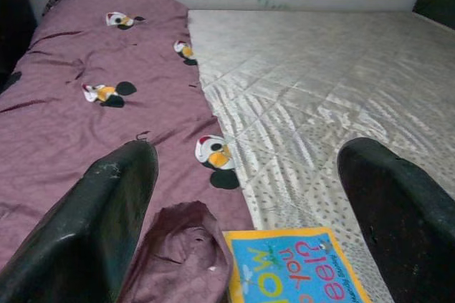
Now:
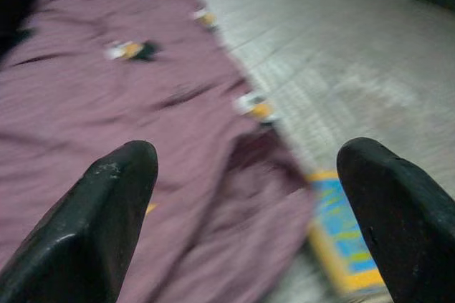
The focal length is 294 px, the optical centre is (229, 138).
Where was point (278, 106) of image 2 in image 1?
[237, 152]
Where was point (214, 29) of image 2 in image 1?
[190, 64]
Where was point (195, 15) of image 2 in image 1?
[174, 49]
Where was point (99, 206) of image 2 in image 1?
on the gripper
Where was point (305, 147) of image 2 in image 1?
[255, 198]
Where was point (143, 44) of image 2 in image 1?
[116, 86]
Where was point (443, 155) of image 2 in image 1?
hidden
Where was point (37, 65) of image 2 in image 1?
[12, 115]
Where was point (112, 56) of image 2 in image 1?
[85, 101]
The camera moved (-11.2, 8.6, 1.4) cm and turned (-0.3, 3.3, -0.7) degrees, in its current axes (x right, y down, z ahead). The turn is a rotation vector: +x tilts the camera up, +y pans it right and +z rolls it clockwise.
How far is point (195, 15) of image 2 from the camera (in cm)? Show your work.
Same point in image 1: (174, 49)
Lens distortion: small
With the camera's turn undone = (174, 49) rotated by (0.3, -3.3, 0.7) degrees = (157, 45)
Disparity in x = 157 - 195 = -38 px
Pixels from centre = 157 - 229 = -72 px
Depth = (focal length * move right - pixels from centre * move ahead) / disparity = (294 * (-11.2) - (-72) * 1.4) / (-38) = (-3292.8 - (-100.8)) / (-38) = -3192 / (-38) = 84.0 cm
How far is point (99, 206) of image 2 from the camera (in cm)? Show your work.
Same point in image 1: it moves with the camera, so can't triangulate
Depth by eye: about 6.2 cm
